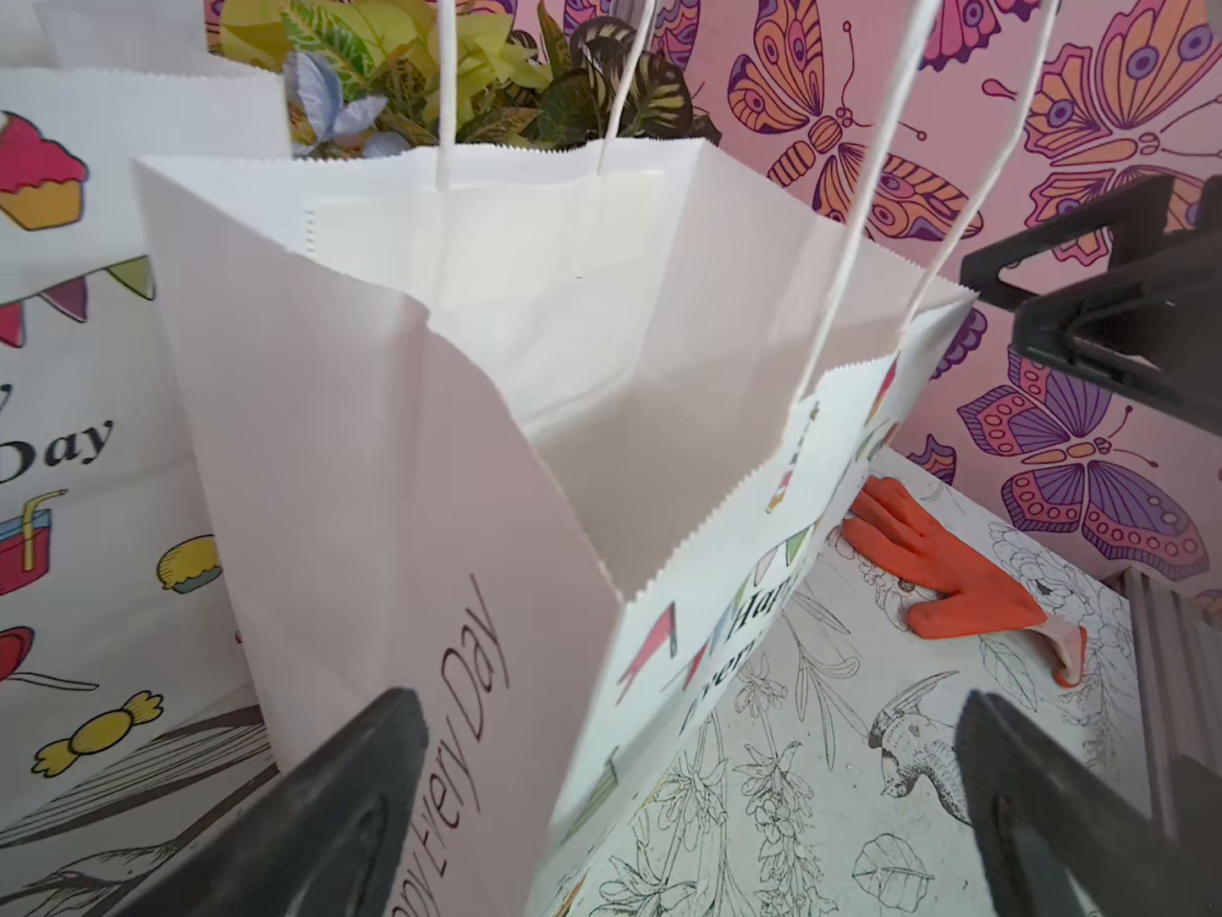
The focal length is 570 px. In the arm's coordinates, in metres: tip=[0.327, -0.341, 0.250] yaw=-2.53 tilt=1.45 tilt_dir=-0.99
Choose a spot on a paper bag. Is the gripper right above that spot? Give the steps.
Paper bag: pixel (402, 474)
Going straight down, the gripper lands: below the picture
Offset right in the picture ~ -0.063 m
Offset up in the picture ~ 0.038 m
Picture right, in the arm's axes = (cos(yaw), sin(yaw)) = (cos(-2.53), sin(-2.53)) = (-0.819, -0.574)
Picture up, in the arm's axes = (-sin(yaw), cos(yaw)) = (0.574, -0.819)
Move = offset right * picture right + offset up * picture up = -0.063 * (-0.819, -0.574) + 0.038 * (0.574, -0.819) = (0.073, 0.005) m
Target = tip + move = (0.327, -0.341) + (0.073, 0.005) = (0.400, -0.336) m
Length of the move = sqrt(0.073**2 + 0.005**2) = 0.073 m
Lined up (within 0.02 m)? 0.073 >= 0.02, so no
